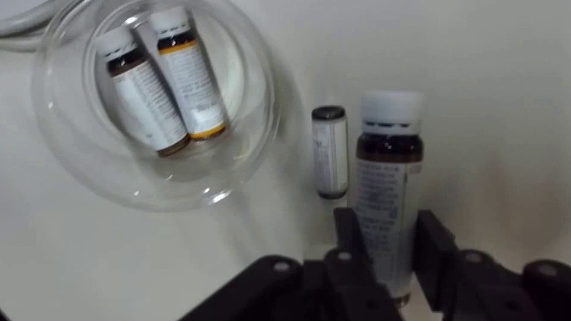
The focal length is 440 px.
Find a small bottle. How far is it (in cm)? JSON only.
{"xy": [145, 101], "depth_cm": 26.1}
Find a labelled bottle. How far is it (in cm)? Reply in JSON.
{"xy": [390, 146], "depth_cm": 15.1}
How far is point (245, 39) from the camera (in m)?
0.28
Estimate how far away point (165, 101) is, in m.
0.27
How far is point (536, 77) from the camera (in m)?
0.35
